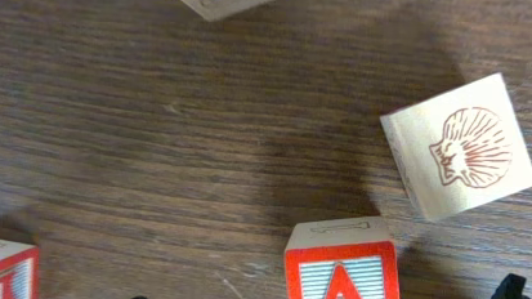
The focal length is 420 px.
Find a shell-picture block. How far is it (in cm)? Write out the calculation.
Location: (454, 134)
Edges: (440, 95), (480, 204)
Span in the image = √((480 - 440)² + (204 - 95)²) = 116 px
Actual span ≈ 3.0 cm
Depth = focal length · actual span / span in the image = 420 · 3.0 / 116 = 10.9 cm
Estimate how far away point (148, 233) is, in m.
0.15
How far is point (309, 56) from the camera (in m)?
0.14
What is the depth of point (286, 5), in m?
0.14
